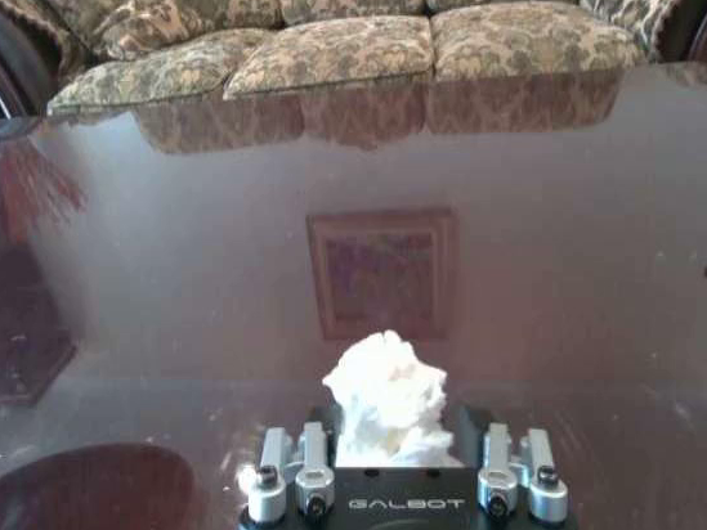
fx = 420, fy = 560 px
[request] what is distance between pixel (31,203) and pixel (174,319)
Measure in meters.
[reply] 0.355 meters
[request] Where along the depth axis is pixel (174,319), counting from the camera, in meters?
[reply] 0.367 meters
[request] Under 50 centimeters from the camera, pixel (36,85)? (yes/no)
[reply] no
